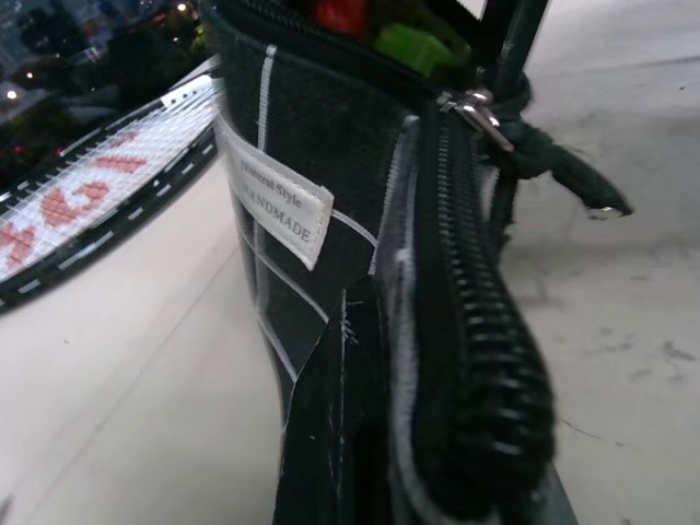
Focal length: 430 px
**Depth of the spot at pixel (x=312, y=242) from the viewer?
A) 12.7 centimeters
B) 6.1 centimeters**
A

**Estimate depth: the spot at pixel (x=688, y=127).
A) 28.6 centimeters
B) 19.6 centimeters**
B

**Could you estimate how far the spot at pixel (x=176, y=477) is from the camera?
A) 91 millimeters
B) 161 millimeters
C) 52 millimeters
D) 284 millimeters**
B

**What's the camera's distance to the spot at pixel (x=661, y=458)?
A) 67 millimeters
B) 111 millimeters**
B

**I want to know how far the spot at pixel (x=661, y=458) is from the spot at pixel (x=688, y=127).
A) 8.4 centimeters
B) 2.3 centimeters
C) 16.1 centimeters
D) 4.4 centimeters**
C

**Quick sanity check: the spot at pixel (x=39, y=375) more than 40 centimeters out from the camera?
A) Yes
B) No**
B

